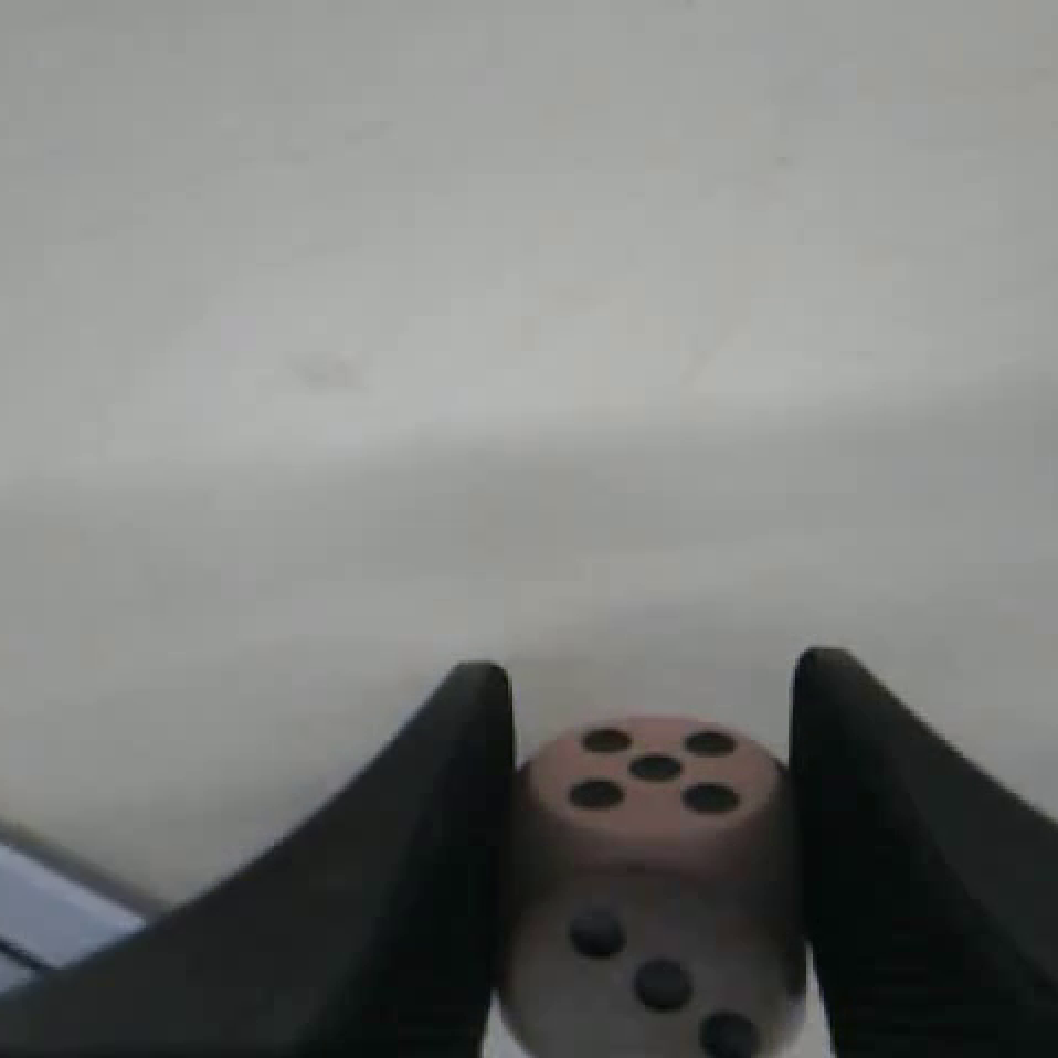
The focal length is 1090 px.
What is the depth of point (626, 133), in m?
0.197
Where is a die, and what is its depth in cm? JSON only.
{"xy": [654, 884], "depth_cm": 10.1}
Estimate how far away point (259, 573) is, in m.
0.194
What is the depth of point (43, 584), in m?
0.191
